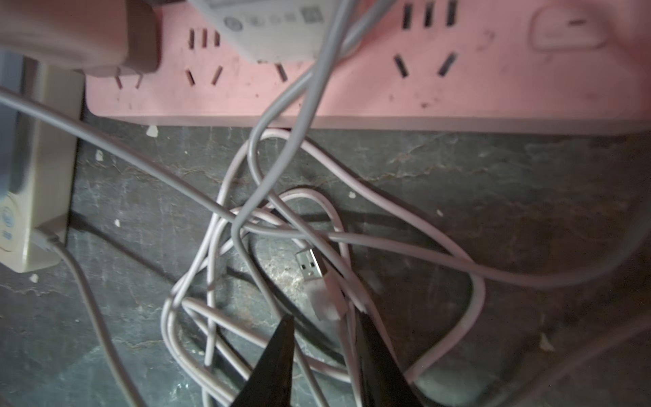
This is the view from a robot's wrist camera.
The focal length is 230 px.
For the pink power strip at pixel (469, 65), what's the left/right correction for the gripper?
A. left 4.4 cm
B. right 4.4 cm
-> B
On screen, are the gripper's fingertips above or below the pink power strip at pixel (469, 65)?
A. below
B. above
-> A
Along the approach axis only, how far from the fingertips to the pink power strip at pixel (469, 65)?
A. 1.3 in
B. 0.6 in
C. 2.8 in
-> B
